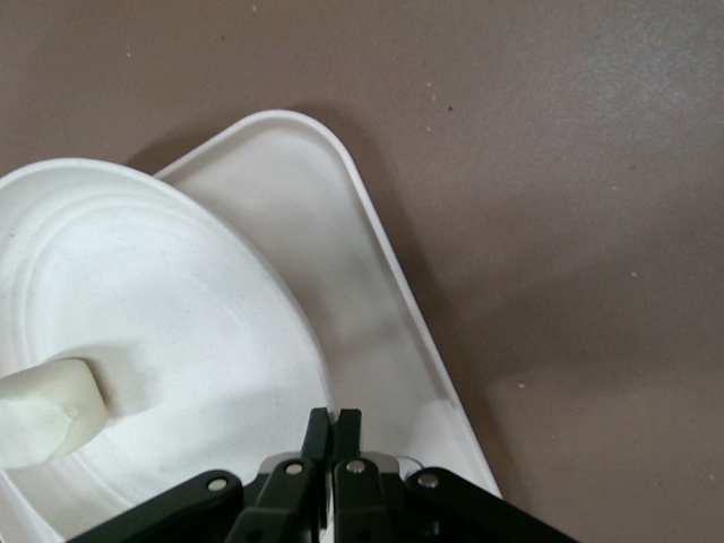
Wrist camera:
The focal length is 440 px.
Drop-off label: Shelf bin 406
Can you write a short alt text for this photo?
A black gripper reaches over a round white dish and a pale tray on a brown surface.
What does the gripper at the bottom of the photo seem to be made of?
It looks like black plastic or coated metal, with silver-coloured screws.
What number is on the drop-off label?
Bin 406
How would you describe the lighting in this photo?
Dim and soft, with gentle shadows
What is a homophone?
A homophone is a word that sounds the same as another word but has a different meaning, such as "pair" and "pear".
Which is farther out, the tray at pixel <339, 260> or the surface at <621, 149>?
The tray at pixel <339, 260>.
